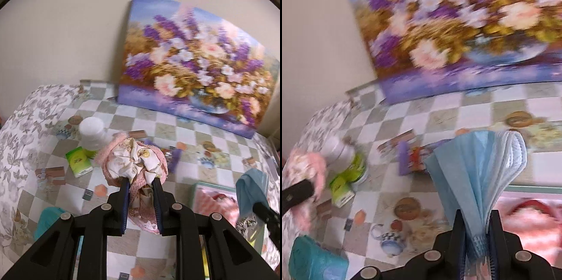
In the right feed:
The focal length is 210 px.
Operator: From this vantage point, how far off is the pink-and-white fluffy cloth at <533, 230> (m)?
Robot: Around 0.169m.
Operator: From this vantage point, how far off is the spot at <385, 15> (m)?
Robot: Around 0.399m.
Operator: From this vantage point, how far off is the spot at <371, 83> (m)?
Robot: Around 0.578m.
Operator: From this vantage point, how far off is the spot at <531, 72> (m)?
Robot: Around 0.360m.
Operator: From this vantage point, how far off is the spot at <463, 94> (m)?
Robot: Around 0.433m.
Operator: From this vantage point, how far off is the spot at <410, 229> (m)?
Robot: Around 0.298m.
